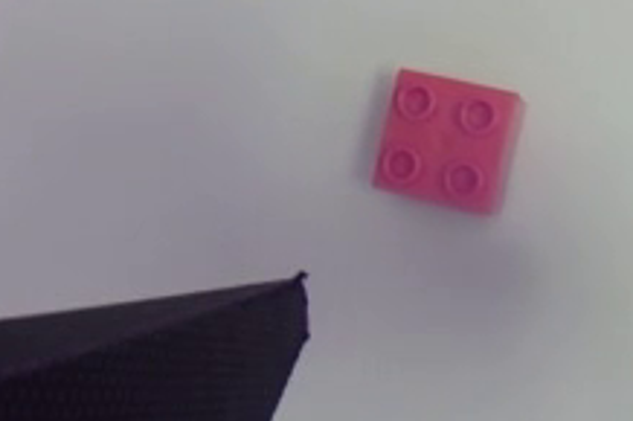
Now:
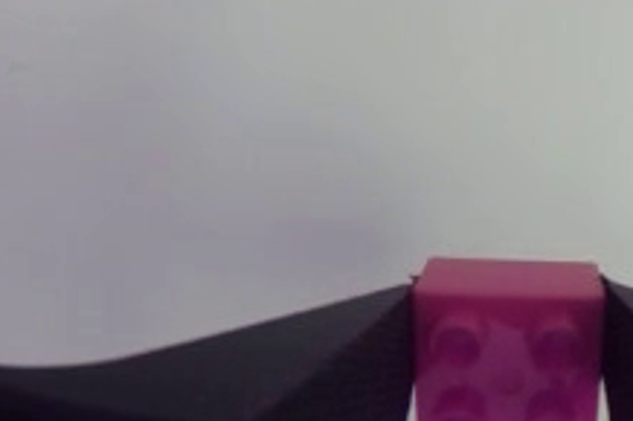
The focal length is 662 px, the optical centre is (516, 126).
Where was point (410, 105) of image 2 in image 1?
out of view
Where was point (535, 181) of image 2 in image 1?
out of view
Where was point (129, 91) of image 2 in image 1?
out of view
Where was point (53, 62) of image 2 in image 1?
out of view
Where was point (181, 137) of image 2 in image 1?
out of view
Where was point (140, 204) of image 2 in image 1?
out of view
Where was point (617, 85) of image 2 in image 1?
out of view
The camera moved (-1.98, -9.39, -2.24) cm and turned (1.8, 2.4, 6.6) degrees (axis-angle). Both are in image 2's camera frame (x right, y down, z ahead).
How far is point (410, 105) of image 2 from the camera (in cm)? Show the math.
In image 1: out of view, so can't triangulate
Depth by eye ≈ 21.6 cm
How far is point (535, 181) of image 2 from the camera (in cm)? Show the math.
In image 1: out of view, so can't triangulate
Depth by eye ≈ 21.0 cm
